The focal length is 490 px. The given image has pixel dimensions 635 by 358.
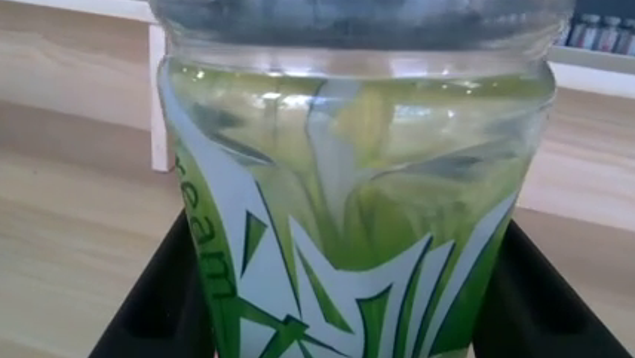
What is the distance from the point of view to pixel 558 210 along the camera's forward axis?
52.9 centimetres

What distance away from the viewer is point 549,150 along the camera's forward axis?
0.504m

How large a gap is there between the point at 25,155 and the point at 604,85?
0.574 metres

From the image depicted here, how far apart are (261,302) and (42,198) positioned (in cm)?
45.2

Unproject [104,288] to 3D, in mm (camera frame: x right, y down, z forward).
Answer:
(-156, 81, 346)

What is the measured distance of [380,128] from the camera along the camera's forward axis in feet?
0.229

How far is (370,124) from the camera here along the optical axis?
0.070 metres

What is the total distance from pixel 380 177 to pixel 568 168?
50.2cm

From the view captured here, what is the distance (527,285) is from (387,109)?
48mm

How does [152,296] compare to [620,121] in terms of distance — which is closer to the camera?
[152,296]

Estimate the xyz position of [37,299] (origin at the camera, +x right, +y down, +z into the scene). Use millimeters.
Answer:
(-196, 84, 328)

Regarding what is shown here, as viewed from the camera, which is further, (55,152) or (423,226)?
(55,152)

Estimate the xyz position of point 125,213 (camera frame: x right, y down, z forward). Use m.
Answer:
(-0.178, 0.032, 0.445)

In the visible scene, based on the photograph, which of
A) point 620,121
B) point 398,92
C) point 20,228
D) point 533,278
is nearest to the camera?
point 398,92

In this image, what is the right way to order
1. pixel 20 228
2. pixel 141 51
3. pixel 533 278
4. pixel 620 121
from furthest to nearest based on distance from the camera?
pixel 141 51, pixel 620 121, pixel 20 228, pixel 533 278

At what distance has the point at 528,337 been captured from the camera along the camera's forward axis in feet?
0.260

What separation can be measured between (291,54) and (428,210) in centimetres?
3.1

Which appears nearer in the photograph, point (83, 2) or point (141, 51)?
point (83, 2)

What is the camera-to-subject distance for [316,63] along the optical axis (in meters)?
0.072

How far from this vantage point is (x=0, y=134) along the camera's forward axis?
22.71 inches

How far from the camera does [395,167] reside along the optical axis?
7.1 cm

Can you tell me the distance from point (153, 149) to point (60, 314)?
243 mm

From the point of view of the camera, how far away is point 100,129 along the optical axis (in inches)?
24.63
